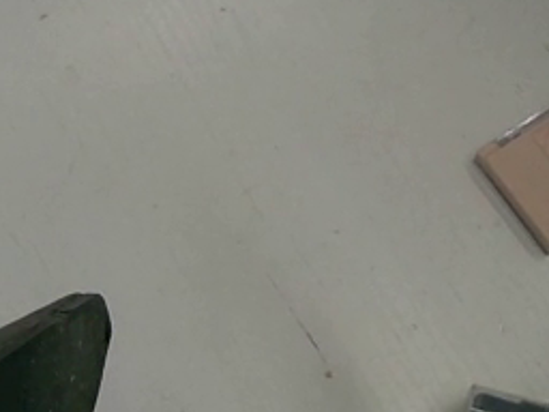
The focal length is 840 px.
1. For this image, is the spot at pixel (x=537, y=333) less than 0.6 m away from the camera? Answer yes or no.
yes
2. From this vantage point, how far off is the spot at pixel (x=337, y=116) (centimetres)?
32.7 cm
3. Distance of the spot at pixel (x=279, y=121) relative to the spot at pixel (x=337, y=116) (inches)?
0.9 in
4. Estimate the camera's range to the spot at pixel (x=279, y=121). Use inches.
12.9 in
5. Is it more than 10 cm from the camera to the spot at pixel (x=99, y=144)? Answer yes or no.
yes
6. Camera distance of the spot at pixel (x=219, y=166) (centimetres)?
32.4 cm
